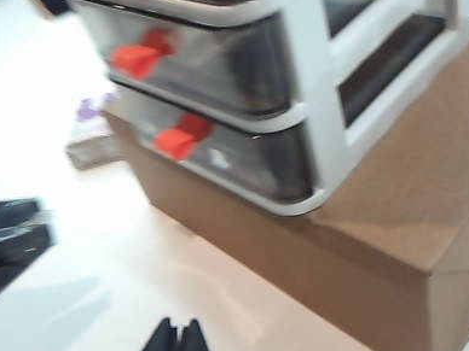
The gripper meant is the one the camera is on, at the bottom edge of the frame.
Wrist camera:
Euclidean distance to the drawer located at (267, 165) from fingertips (centimeters) ... 14.3
lateral gap from the gripper to the brown box located at (407, 256) (centimeters) ... 7.4 to the right
